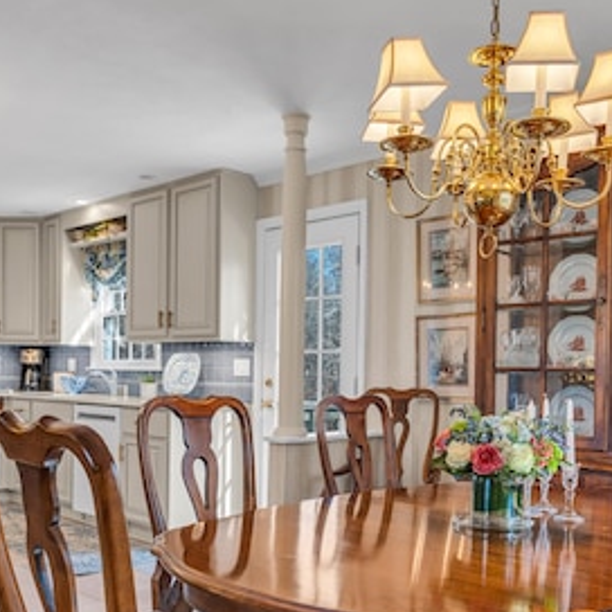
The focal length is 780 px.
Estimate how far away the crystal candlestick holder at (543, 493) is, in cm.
210.7
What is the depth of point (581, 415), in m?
3.23
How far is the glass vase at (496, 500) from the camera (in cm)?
192.2
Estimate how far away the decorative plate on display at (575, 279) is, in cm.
323.6
